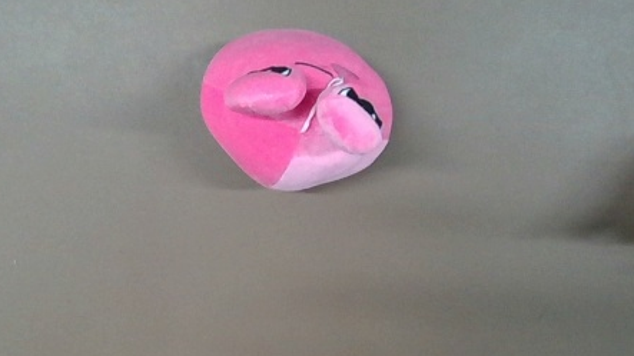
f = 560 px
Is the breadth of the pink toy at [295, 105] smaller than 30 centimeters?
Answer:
yes
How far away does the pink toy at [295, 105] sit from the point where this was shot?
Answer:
40.6 centimeters
